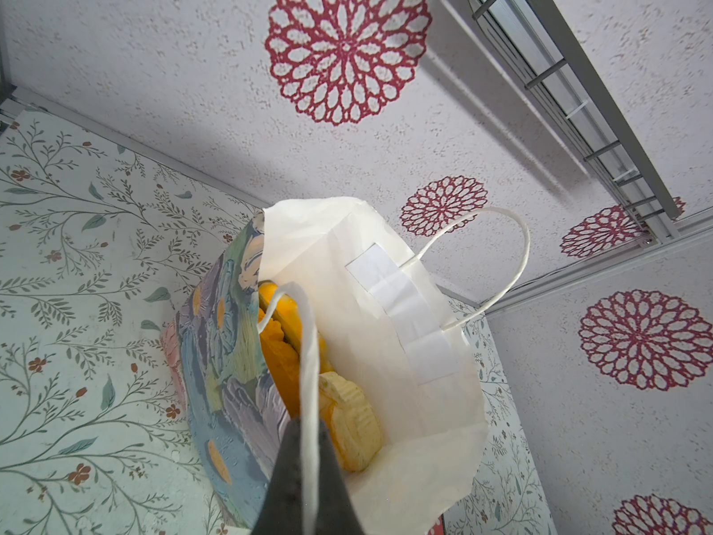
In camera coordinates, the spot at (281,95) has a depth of 0.418 metres.
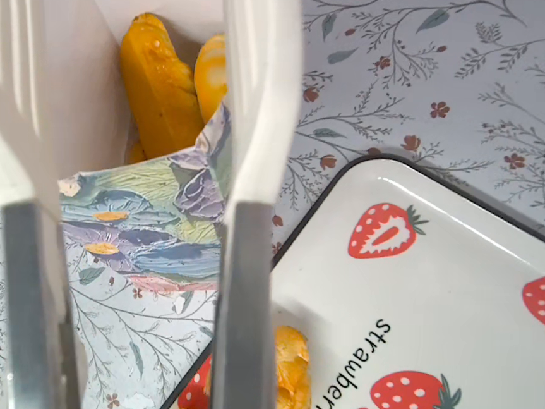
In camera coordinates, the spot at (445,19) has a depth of 0.504 metres.
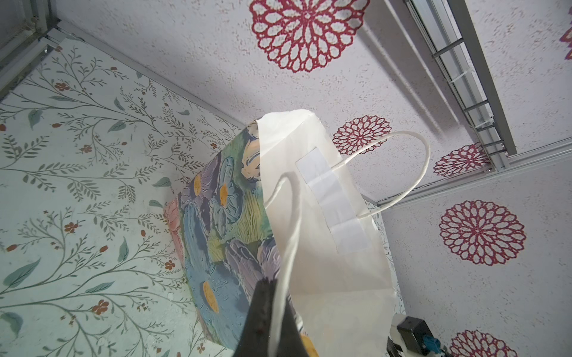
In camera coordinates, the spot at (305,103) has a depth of 0.533 metres.
